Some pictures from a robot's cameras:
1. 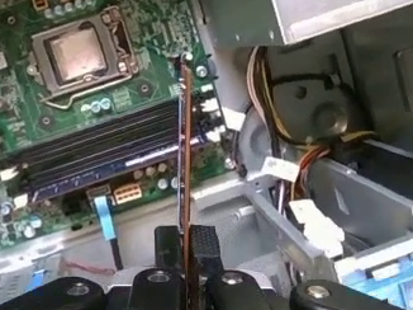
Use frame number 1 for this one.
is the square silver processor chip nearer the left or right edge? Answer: Left.
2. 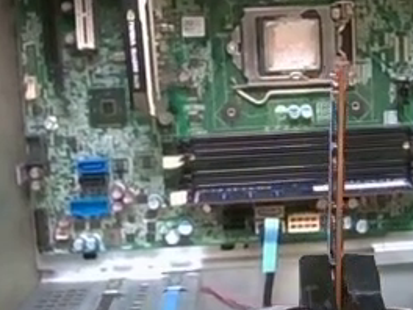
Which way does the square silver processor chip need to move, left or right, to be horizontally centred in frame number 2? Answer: Left.
